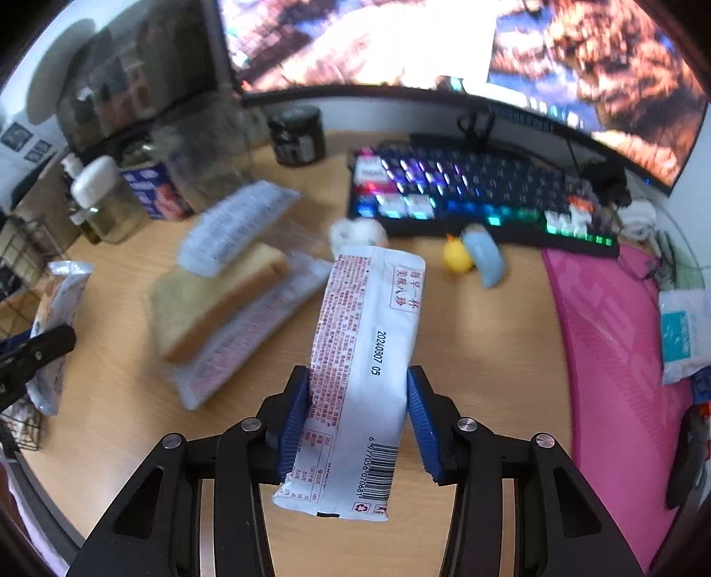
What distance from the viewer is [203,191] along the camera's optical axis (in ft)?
0.69

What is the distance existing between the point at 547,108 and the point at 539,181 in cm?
8.9

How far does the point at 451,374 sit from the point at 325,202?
0.650 feet

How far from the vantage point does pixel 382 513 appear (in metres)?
0.09

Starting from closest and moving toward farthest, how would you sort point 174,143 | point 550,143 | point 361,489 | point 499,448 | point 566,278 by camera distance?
point 499,448 → point 361,489 → point 174,143 → point 566,278 → point 550,143

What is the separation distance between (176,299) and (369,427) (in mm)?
165

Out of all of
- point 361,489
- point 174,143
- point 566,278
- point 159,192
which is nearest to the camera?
point 361,489

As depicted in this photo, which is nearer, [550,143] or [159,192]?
[159,192]

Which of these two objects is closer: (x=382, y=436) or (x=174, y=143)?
(x=382, y=436)

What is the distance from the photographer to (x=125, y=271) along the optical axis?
0.757 feet

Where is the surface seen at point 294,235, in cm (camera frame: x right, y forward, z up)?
(-4.8, 21.4, 5.2)

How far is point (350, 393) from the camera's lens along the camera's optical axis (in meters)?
0.11

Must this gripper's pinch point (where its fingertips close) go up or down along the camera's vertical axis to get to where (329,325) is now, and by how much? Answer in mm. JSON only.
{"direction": "up", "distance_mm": 25}

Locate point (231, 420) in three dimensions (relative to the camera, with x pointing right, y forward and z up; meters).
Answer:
(-0.081, 0.156, -0.081)

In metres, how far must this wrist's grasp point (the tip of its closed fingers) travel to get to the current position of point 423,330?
0.08

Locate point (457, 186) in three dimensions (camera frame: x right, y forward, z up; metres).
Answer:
(0.097, 0.229, 0.105)

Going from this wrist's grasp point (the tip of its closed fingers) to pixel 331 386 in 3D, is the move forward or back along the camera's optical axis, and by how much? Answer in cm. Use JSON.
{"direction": "back", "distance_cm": 1.9}

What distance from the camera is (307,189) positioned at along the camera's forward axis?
27.6 cm

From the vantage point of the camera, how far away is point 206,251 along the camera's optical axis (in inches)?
6.46

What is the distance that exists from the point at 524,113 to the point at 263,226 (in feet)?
0.83

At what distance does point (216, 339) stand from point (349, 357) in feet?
0.36

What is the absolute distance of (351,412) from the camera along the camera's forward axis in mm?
105

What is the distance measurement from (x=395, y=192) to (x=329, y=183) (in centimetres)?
8.8

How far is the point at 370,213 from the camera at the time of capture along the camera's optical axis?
224mm

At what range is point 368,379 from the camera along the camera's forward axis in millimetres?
109

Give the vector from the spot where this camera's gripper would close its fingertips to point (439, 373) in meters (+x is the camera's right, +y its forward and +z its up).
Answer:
(0.055, 0.041, -0.012)

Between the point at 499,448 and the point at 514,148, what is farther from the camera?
the point at 514,148
